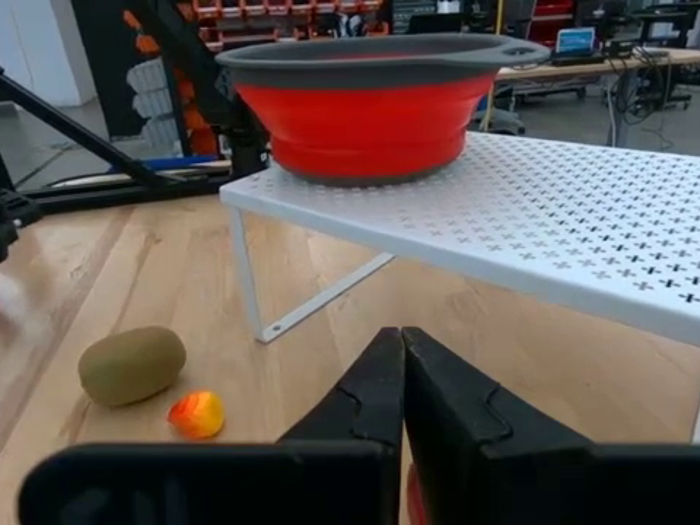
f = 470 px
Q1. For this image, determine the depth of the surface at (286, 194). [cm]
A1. 30.4

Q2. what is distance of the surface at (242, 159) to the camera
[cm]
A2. 71.8

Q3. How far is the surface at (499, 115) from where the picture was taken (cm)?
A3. 371.8

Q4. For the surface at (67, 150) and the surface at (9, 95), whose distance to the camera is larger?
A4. surface at (67, 150)

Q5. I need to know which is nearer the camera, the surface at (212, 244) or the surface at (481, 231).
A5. surface at (481, 231)

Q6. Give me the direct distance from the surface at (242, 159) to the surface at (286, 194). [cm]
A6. 44.6

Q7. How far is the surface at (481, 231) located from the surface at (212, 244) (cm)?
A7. 40.5

